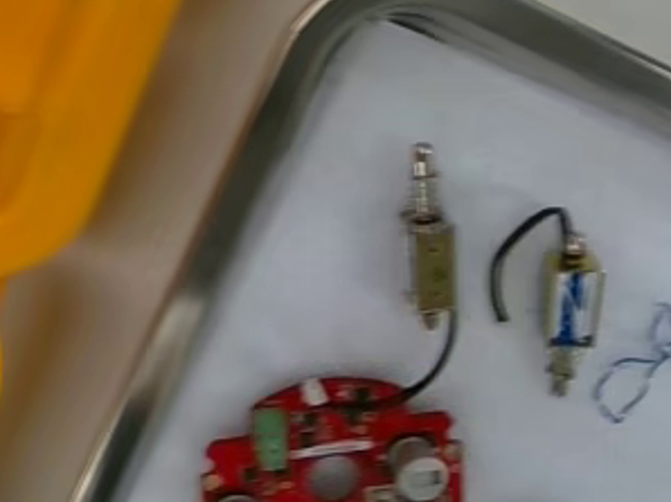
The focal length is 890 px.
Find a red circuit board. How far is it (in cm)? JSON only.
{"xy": [316, 498], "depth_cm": 30.5}
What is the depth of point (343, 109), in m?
0.264
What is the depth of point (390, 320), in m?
0.293
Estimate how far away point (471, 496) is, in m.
0.323
